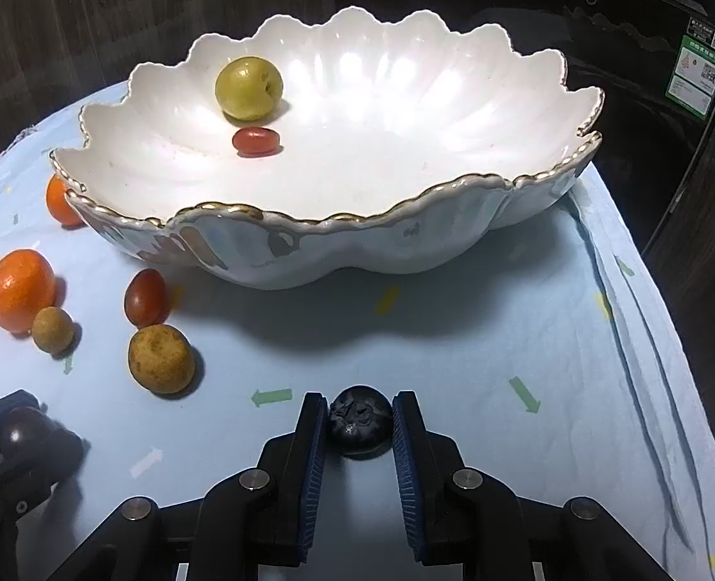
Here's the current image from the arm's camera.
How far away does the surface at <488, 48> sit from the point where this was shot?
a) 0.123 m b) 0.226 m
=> b) 0.226 m
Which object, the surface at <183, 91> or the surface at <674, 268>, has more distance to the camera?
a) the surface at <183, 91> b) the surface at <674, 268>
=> b) the surface at <674, 268>
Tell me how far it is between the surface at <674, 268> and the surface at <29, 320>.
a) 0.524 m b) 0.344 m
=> a) 0.524 m
